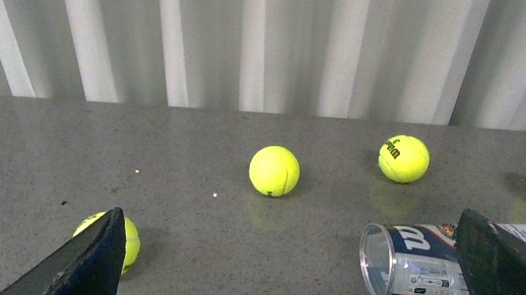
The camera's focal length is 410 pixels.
<question>Give me the range from the camera to the ball near (274, 169). [mm]</question>
<answer>523 millimetres</answer>
